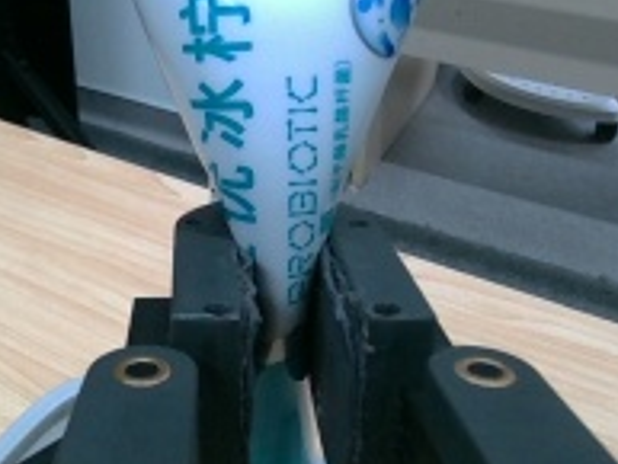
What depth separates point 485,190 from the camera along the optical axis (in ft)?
5.152

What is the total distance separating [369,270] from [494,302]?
0.330 m

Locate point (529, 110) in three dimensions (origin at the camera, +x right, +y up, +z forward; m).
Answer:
(0.526, 0.296, 1.766)

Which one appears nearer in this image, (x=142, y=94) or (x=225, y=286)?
(x=225, y=286)

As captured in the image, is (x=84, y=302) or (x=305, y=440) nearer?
(x=305, y=440)

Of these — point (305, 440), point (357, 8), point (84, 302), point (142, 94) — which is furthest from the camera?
point (142, 94)

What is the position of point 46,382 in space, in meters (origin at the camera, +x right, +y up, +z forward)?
(-0.130, -0.075, 0.331)

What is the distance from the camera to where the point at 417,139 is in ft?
5.688

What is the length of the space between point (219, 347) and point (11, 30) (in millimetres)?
1500

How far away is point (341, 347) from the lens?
83mm

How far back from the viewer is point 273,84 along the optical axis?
7.8 cm

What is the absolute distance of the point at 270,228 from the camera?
88 millimetres

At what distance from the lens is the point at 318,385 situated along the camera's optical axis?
94mm

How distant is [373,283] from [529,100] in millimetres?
1775

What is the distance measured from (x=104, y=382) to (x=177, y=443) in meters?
0.012

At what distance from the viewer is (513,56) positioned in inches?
50.66

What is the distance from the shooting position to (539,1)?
4.003 ft
